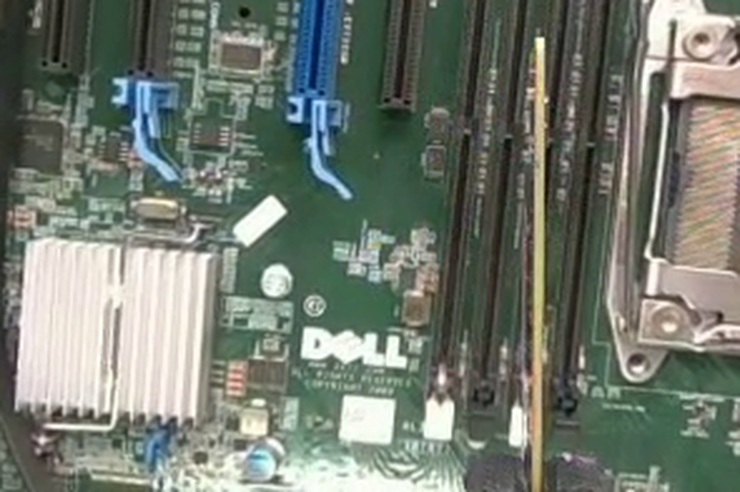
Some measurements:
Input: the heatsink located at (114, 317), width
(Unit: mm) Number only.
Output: 45
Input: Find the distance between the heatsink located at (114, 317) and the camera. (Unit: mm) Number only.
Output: 240
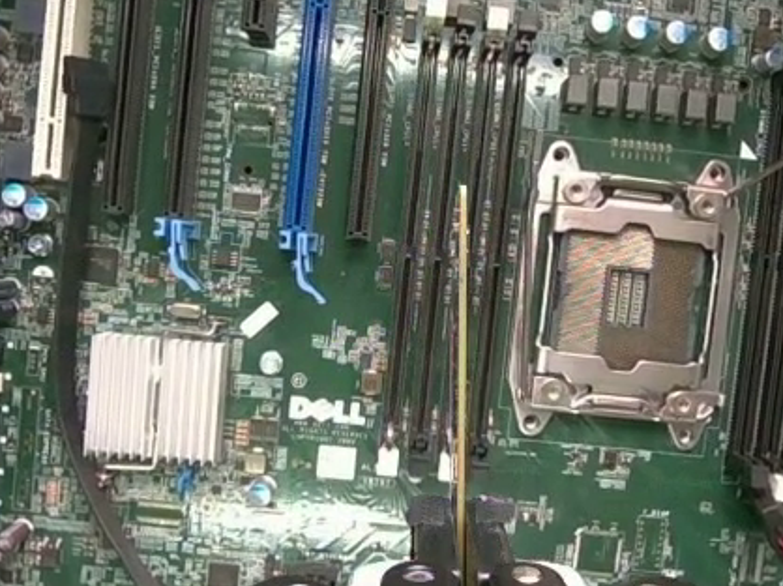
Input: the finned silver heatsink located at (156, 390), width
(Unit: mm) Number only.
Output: 45
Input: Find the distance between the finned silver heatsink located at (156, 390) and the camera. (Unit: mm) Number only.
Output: 250
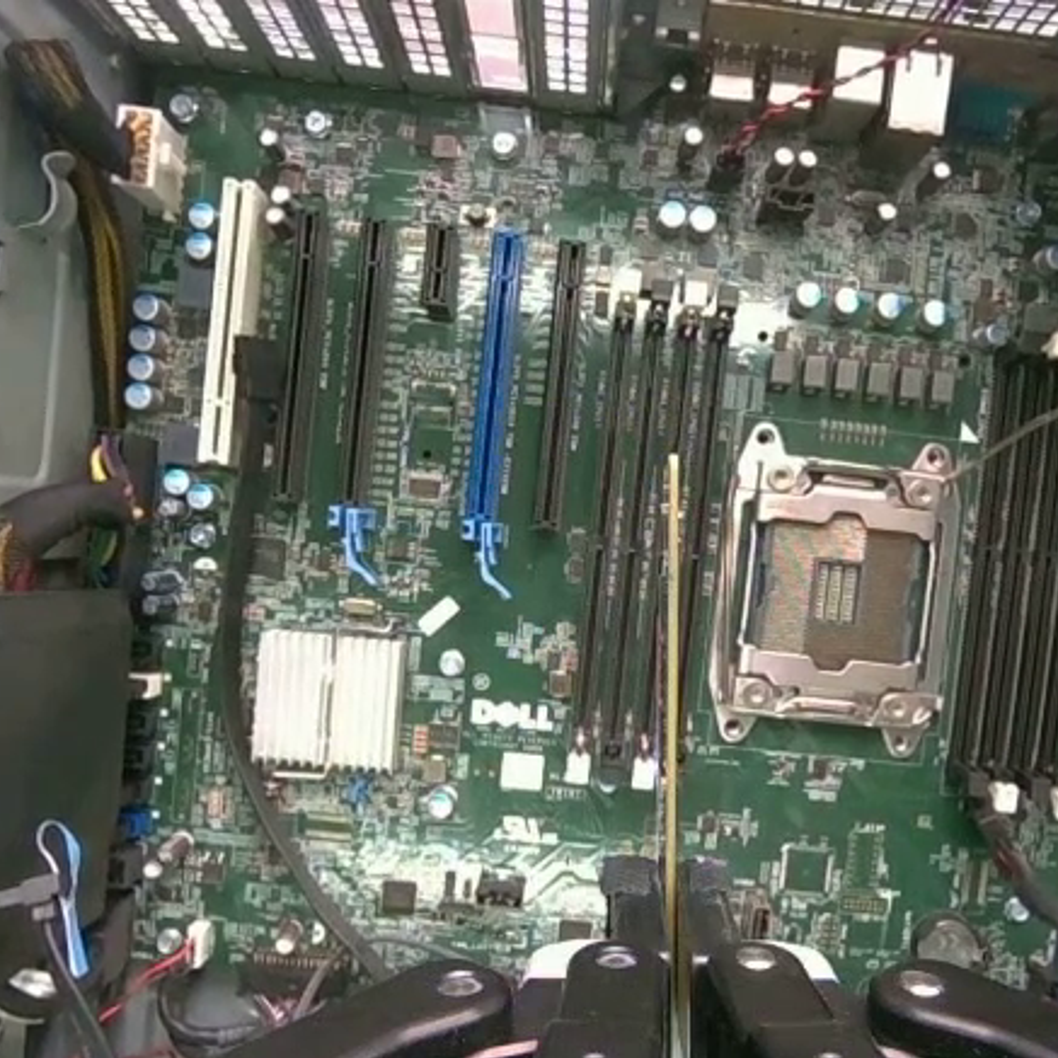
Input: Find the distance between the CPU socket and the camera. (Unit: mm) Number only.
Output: 309
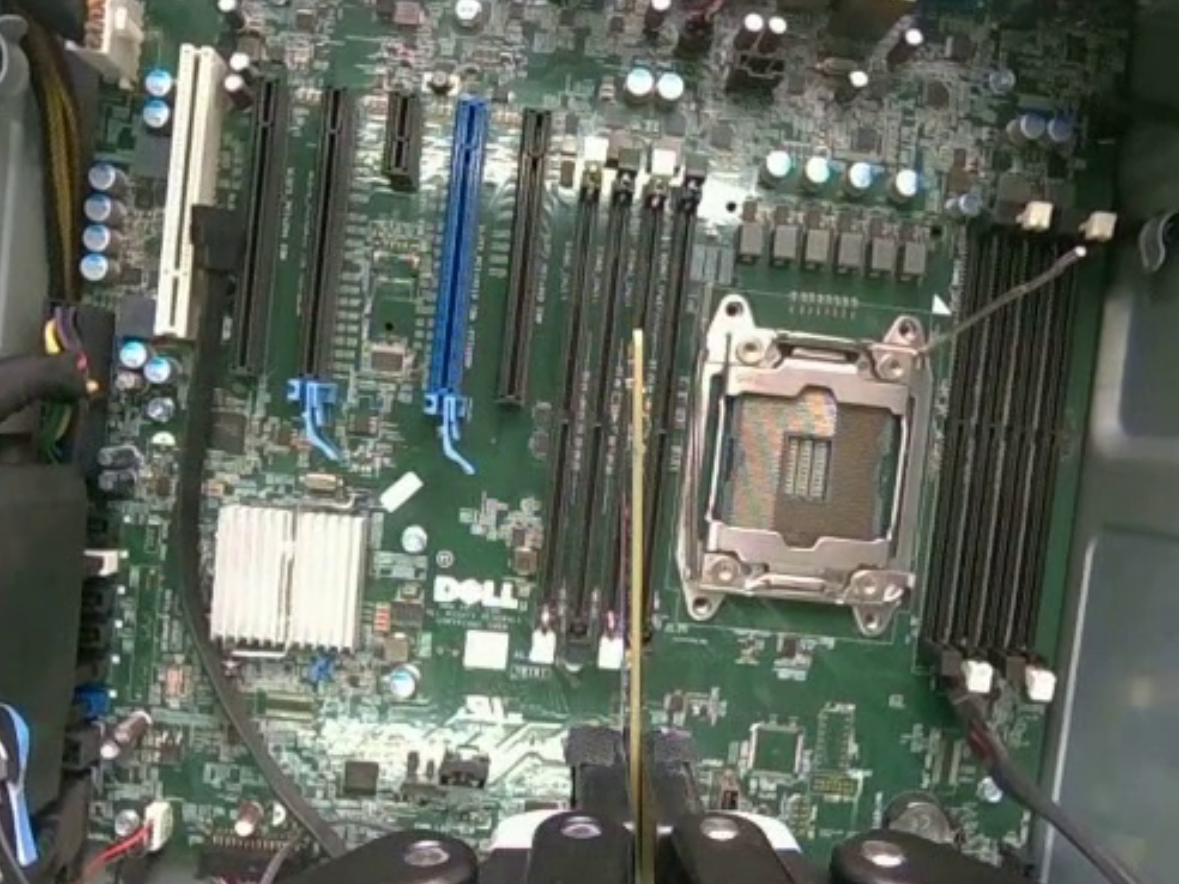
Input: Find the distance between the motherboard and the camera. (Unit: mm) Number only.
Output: 295
